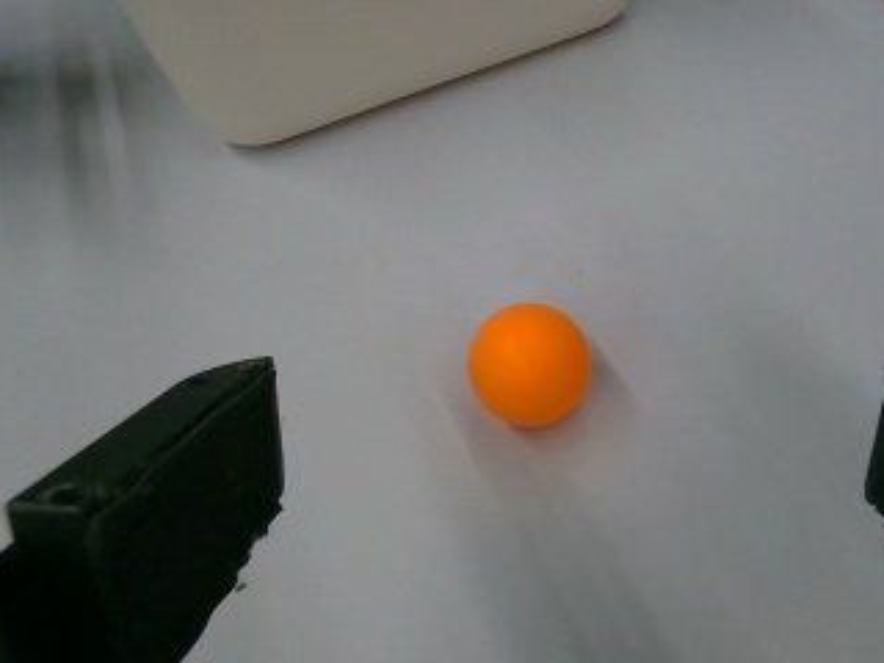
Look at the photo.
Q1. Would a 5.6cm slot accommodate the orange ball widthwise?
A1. Yes.

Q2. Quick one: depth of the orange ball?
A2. 18.1cm.

